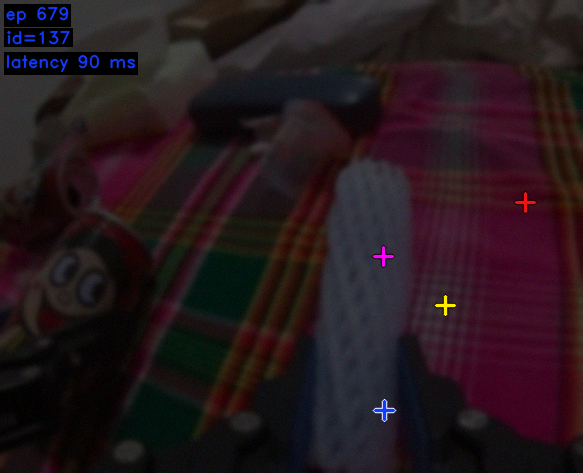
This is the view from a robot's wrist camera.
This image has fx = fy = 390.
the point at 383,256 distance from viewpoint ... 4.9 inches
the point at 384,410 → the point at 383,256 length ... 1.9 inches
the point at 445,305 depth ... 5.4 inches
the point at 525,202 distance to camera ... 6.3 inches
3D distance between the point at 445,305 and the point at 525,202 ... 2.8 inches
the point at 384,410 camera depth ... 3.8 inches
